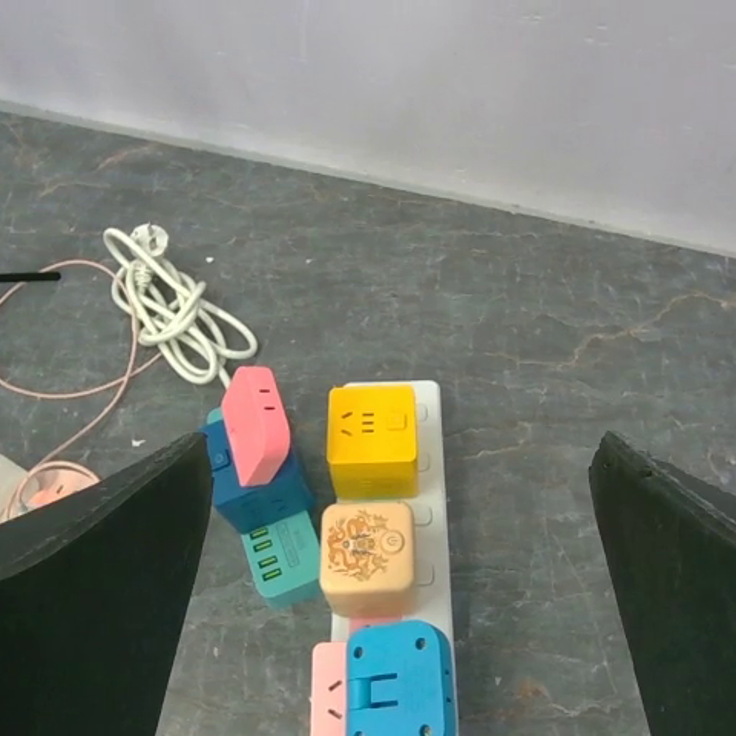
Sweeping your gaze from the left side of the picture, which of the teal strip or the blue plug would you notice earlier? Answer: the teal strip
After a top-bottom mirror of this image, would the pink adapter sit in the right or left half? Answer: left
Suppose the camera were aimed squarely at the pink adapter. Which way, left or right, should it pan to center the yellow cube @ <373, 440>? Answer: right
If you index the photo as a matrix with rows counted from the top, does the teal strip sit in a later row than the yellow cube @ <373, 440>? Answer: yes
If I crop a thin strip at a time from the right side, which of the teal strip or the blue plug stays in the picture longer? Answer: the teal strip
